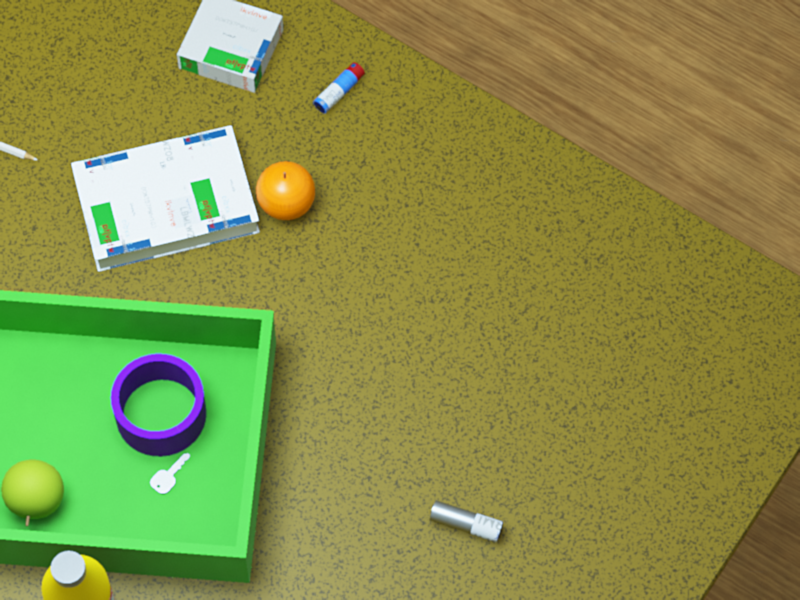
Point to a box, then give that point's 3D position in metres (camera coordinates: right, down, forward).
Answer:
(230, 43), at (-0.184, -0.278, 2.400)

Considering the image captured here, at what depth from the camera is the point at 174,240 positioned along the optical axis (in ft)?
7.535

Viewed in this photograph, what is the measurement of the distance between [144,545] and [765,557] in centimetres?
118.9

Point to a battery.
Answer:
[339, 87]

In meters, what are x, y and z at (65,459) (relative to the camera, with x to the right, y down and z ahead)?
(-0.335, 0.160, 2.215)

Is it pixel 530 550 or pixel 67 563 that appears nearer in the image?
pixel 67 563

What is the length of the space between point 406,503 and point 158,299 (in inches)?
13.42

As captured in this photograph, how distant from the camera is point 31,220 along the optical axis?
2.336 metres

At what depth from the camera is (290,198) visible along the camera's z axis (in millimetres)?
2295

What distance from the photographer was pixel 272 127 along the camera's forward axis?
238.9 centimetres

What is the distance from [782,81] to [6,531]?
1.665 m

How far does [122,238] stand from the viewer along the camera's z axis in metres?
2.297

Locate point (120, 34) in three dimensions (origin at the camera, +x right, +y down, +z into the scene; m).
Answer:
(-0.308, -0.292, 2.438)

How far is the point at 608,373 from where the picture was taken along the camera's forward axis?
226.8 cm

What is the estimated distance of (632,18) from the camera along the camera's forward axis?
3.400 metres

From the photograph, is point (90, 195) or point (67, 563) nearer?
point (67, 563)

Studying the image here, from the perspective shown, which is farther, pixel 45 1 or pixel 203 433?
pixel 45 1

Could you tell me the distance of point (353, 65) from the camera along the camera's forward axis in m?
2.404

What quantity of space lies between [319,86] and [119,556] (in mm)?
588
